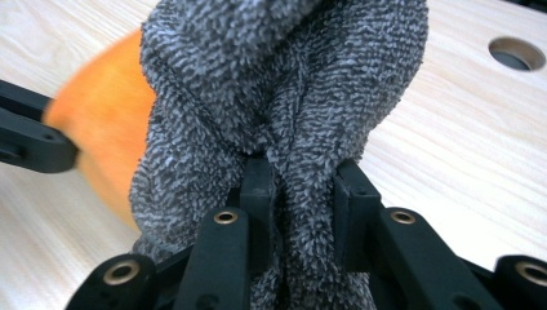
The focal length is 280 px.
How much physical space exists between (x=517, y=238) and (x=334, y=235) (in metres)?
0.177

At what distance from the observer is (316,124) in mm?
83

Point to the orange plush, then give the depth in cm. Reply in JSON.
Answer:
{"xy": [103, 147], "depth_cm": 12.3}

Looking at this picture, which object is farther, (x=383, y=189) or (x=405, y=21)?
(x=383, y=189)

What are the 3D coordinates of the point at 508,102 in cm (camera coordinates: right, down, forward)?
(20.6, -4.5, 24.2)

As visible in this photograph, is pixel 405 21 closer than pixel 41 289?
Yes

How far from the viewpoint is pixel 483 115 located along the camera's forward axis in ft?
0.772

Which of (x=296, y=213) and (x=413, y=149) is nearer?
(x=296, y=213)

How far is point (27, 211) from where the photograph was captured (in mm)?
195

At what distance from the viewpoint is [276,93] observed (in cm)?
8.8

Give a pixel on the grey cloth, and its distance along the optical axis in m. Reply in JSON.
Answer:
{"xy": [284, 84], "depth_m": 0.088}

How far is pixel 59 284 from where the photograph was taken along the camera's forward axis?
0.559 feet

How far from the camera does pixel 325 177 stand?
0.271 ft

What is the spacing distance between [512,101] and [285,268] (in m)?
0.271

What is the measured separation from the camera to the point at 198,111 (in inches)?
3.27

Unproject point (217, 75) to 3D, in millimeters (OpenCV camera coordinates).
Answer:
(-15, -21, 76)

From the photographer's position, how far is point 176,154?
84 mm

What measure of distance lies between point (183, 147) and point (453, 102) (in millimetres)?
247

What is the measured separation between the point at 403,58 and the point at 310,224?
0.054 meters
